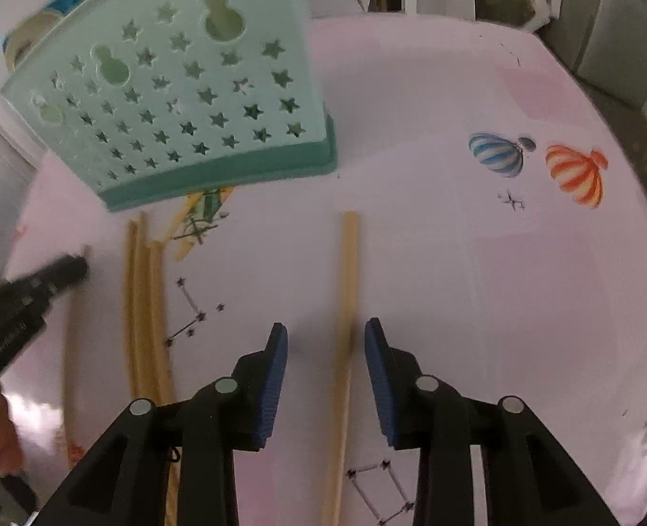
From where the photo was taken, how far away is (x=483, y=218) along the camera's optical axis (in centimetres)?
13.4

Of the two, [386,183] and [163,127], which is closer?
[163,127]

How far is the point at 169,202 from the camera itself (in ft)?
0.535

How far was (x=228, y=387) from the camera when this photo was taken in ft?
0.250

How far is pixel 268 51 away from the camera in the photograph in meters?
0.089

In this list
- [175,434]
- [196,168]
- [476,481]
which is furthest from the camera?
[196,168]

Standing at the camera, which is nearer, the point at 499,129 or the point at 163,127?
the point at 163,127

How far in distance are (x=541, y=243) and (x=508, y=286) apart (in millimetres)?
36

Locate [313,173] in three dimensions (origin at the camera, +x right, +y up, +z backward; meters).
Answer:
(-0.006, 0.049, -0.155)

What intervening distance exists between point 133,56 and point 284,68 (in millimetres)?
65

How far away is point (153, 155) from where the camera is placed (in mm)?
130

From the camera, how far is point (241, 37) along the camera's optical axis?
8.2cm

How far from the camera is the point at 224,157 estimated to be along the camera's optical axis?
0.140 m

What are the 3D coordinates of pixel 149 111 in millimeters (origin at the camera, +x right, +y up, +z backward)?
(-81, 70, -104)

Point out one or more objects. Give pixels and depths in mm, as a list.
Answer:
- chopstick (349,278): 130 mm
- pink table (469,278): 123 mm
- teal utensil holder (184,102): 105 mm

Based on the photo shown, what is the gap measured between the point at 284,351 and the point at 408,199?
9.4cm

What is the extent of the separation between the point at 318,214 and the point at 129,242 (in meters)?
0.121

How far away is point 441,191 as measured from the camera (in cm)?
14.3
